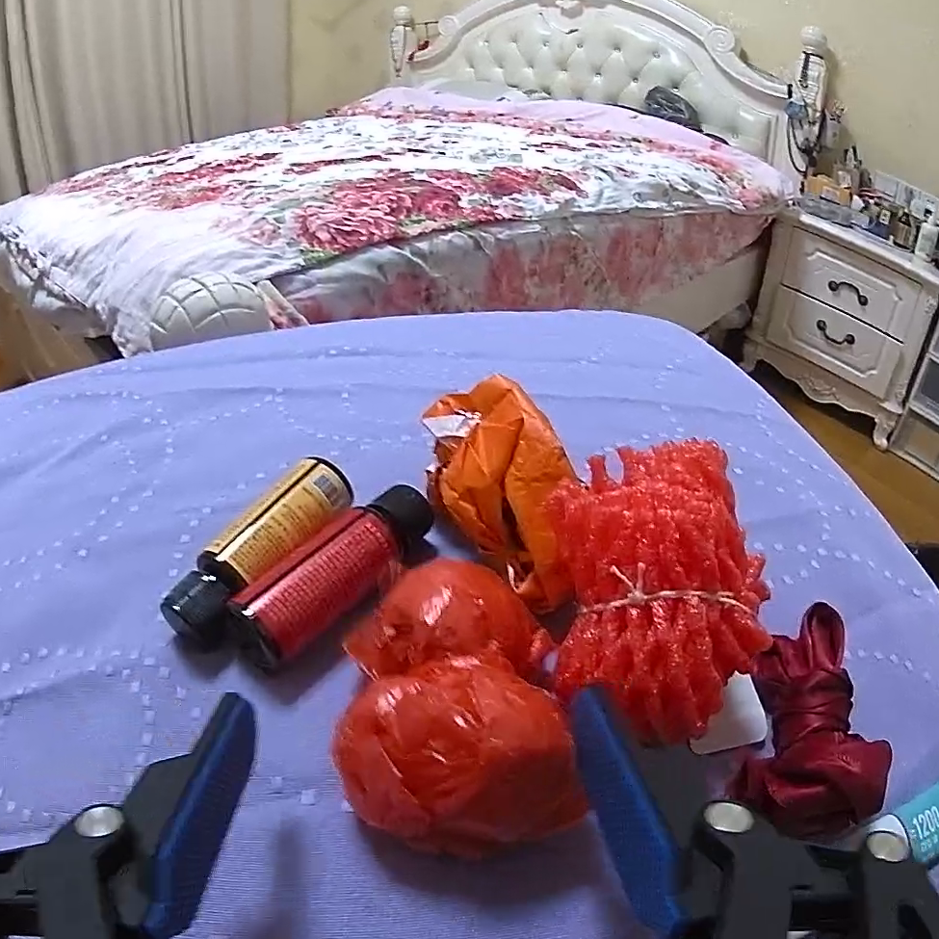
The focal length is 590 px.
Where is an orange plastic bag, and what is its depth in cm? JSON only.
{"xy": [497, 474], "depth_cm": 16.1}
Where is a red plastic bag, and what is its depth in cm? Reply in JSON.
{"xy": [454, 756], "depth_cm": 10.3}
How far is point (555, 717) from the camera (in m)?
0.108
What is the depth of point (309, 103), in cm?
244.2
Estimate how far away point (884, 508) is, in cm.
114.3
